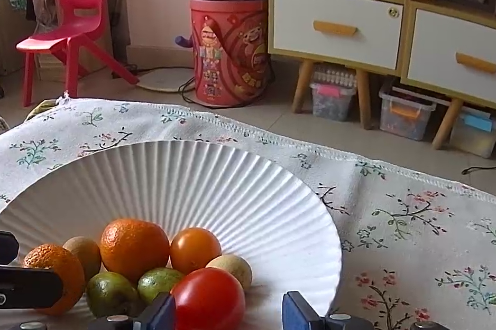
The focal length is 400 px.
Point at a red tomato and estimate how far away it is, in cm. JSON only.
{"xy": [209, 297], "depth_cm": 16.6}
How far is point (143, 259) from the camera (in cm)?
20.7
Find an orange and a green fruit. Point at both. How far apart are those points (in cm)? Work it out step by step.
Orange: at (132, 246), depth ≈ 20.7 cm
Green fruit: at (159, 280), depth ≈ 19.7 cm
Gap in the image plane ≈ 2.3 cm
Depth gap = 20.7 − 19.7 = 1.0 cm
Distance = √(gap in the image plane² + depth gap²) = √(2.3² + 1.0²) = 2.5 cm
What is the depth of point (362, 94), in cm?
104.8
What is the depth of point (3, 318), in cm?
16.9
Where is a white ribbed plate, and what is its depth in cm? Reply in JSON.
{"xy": [265, 218], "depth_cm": 24.5}
